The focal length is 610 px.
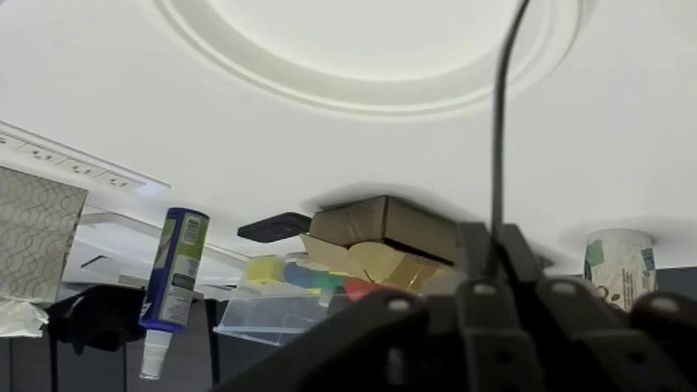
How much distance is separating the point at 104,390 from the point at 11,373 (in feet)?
1.69

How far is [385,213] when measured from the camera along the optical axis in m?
0.57

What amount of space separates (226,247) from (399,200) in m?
0.37

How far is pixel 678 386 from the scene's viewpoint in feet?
0.29

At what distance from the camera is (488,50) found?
1.080 ft

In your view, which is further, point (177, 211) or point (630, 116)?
point (177, 211)

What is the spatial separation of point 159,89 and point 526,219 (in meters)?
0.35

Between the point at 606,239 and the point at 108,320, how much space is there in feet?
3.71

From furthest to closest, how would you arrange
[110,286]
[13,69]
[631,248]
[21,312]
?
[110,286]
[21,312]
[631,248]
[13,69]

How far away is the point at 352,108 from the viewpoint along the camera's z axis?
391 mm

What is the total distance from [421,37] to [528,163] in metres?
0.18

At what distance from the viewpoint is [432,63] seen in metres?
0.35

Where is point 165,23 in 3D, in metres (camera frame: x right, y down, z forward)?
(-0.097, -0.092, 0.327)

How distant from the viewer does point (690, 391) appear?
0.09 m

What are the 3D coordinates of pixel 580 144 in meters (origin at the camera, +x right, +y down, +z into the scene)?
(0.164, -0.036, 0.423)

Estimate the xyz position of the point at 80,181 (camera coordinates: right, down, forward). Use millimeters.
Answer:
(-286, -16, 665)

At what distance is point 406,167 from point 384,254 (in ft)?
0.30

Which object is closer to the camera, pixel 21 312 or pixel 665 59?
pixel 665 59

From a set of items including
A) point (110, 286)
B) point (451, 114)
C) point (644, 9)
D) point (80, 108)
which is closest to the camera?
point (644, 9)

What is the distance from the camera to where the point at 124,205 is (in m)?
0.74

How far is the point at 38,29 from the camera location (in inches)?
15.29

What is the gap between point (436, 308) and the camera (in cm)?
12.8

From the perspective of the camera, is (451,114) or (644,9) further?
(451,114)
